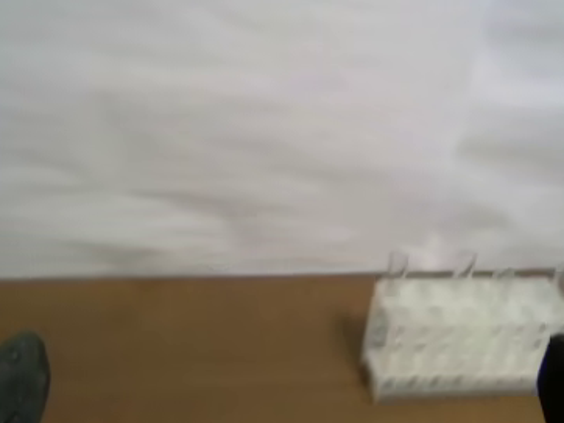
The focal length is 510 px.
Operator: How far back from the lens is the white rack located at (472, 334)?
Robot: 43.1 centimeters, roughly.
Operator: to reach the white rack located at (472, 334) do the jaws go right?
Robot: Yes.
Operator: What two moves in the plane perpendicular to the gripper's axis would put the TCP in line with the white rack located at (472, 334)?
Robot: Shift 14.0 centimeters to the right and 23.8 centimeters down.
